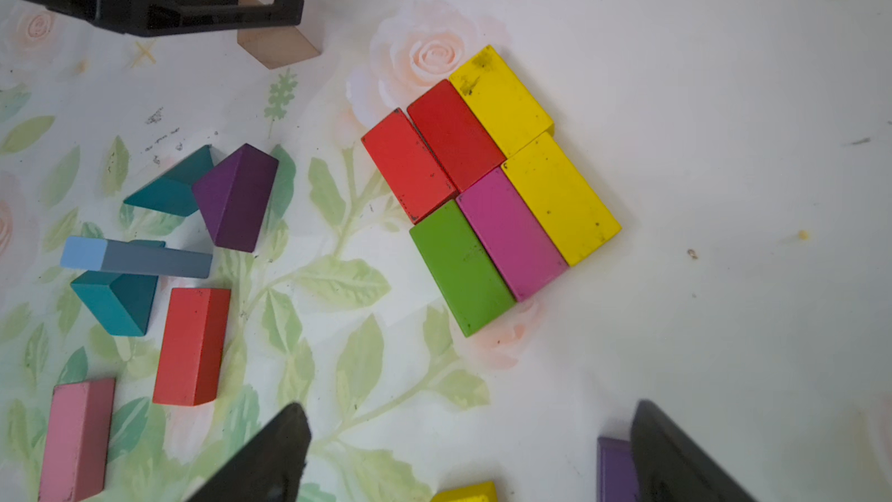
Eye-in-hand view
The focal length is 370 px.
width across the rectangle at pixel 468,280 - 3 centimeters
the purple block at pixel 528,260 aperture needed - 3 centimeters
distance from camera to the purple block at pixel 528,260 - 18 centimeters
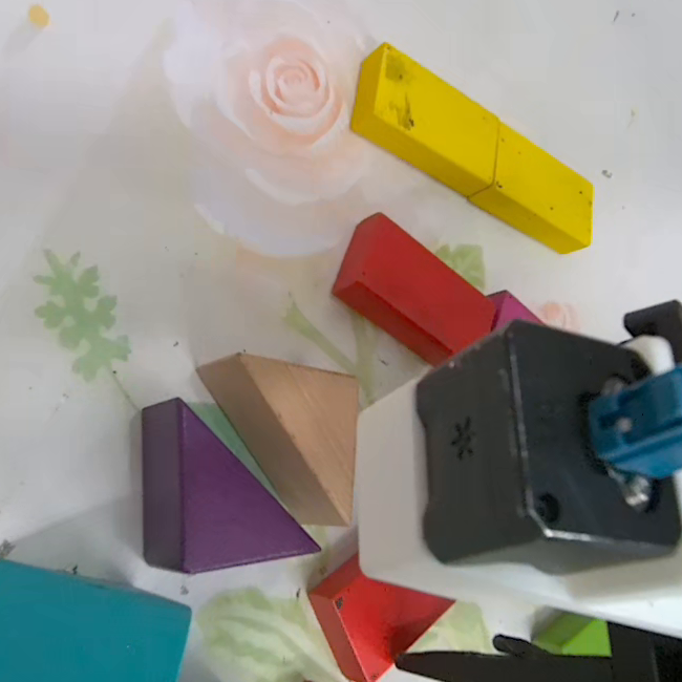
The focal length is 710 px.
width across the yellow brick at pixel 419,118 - 3 centimeters
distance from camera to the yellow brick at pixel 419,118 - 26 centimeters
